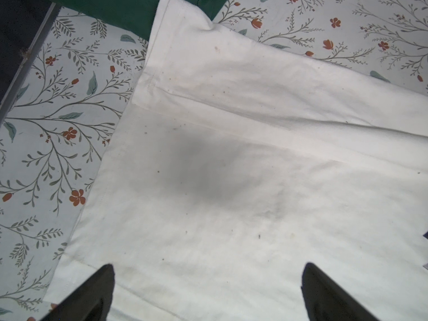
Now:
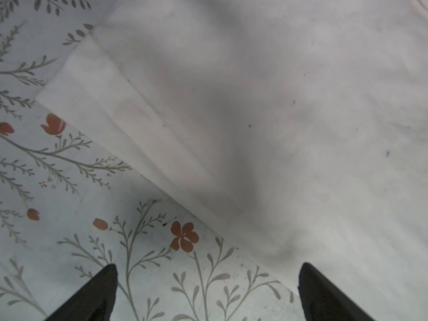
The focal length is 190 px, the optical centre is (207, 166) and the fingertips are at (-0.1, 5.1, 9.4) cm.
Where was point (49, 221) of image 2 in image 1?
out of view
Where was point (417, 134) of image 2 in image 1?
[275, 214]
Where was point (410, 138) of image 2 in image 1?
[271, 219]
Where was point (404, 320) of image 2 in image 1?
out of view
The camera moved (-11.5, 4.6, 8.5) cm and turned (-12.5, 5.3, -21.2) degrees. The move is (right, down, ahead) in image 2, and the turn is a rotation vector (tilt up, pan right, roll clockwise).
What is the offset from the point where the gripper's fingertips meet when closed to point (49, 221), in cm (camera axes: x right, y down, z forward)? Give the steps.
In image 1: out of view, so can't triangulate
Depth by eye ≈ 11.1 cm
Right of the camera ≈ -9.3 cm
Down from the camera ≈ 3.0 cm
From the fingertips = (right, down, depth) - fingertips = (-9.3, 3.0, 11.1) - (-0.1, 5.1, 9.4) = (-9.2, -2.1, 1.7) cm
Between the fingers? no
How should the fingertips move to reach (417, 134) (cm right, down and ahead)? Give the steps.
In image 1: (275, 214)
Lens distortion: small
Without the rotation = (275, 214) rotated by (12.5, -5.3, 21.2) degrees = (241, 188)
Parallax in x = 241 - 417 = -176 px
Pixels from centre = 241 - 207 = 34 px
Depth = (focal length * move right - pixels from centre * move ahead) / parallax = (190 * (-11.5) - 34 * 8.5) / (-176) = (-2185 - 289) / (-176) = -2474 / (-176) = 14.1 cm
Right of the camera = (x - centre x) * depth / focal length = (417 - 207) * 14.1 / 190 = 15.6 cm
Down from the camera = (y - centre y) * depth / focal length = (134 - 166) * 14.1 / 190 = -2.4 cm
From the fingertips = (right, down, depth) - fingertips = (15.6, -2.4, 14.1) - (-0.1, 5.1, 9.4) = (15.7, -7.5, 4.7) cm
Between the fingers? no
